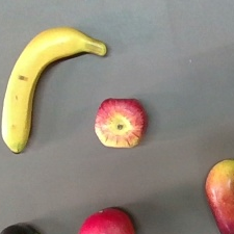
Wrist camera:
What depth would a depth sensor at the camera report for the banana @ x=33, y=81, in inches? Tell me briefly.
Maybe 20.3 inches.
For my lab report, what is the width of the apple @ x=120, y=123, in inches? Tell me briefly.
About 2.5 inches.
